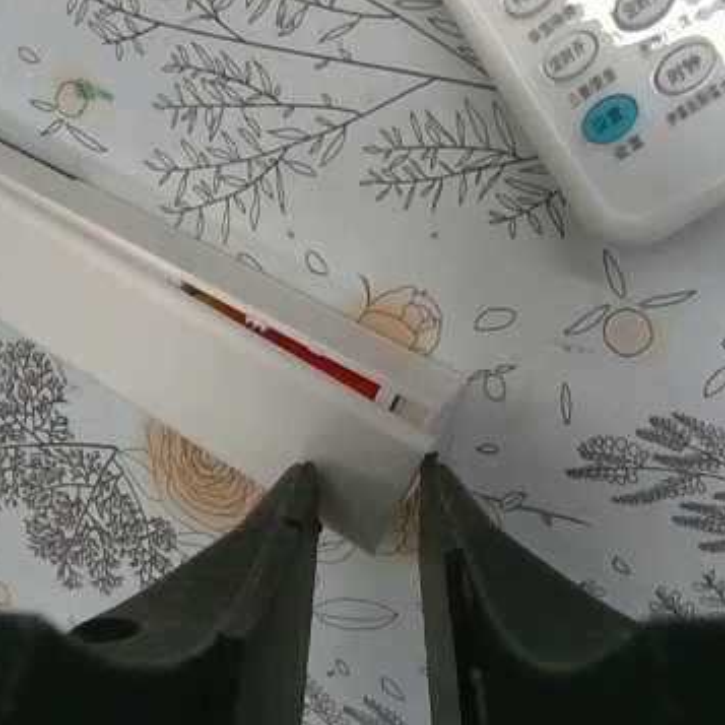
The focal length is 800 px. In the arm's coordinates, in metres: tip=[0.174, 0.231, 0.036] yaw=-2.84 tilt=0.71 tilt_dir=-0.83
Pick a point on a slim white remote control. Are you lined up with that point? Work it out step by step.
Slim white remote control: at (675, 35)
Going straight down, the gripper lands at: (369, 481)
Offset right in the image: about 0.048 m
Offset up in the image: about 0.075 m
Image right, in the arm's axes = (cos(yaw), sin(yaw)) = (cos(-2.84), sin(-2.84)) = (-0.955, -0.297)
Image up, in the arm's axes = (-sin(yaw), cos(yaw)) = (0.297, -0.955)
Move = offset right * image right + offset up * image up = 0.048 * (-0.955, -0.297) + 0.075 * (0.297, -0.955) = (-0.024, -0.086) m
Target = tip + move = (0.174, 0.231) + (-0.024, -0.086) = (0.150, 0.145) m
Distance to move = sqrt((-0.024)^2 + (-0.086)^2) = 0.089 m
Lined up (within 0.02 m)? 0.089 >= 0.02, so no
